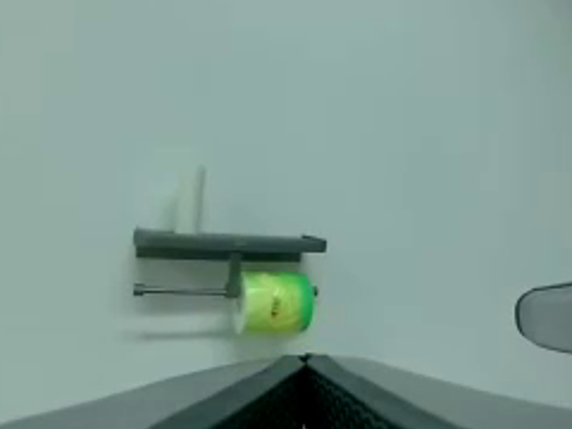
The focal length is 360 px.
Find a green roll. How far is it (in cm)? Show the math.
Pixel: (275, 303)
Edges: (274, 333), (277, 271)
Span in the image = sqrt((277 - 274)^2 + (333 - 271)^2) = 62 px
True span ≈ 9.1 cm
Distance = focal length * true span / span in the image = 360 * 9.1 / 62 = 52.8 cm
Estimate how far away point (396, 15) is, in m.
0.81
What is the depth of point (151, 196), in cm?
54.3
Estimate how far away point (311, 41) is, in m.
0.70
